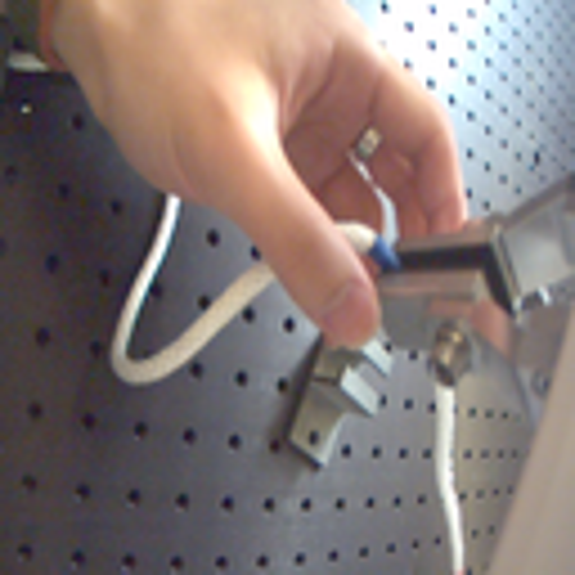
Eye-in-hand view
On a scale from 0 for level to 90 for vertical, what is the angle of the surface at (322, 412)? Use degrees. approx. 0 degrees
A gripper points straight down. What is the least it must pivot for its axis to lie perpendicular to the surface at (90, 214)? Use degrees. approx. 0 degrees
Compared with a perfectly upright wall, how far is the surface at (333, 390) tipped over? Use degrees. approx. 4 degrees
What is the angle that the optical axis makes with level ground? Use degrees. approx. 58 degrees
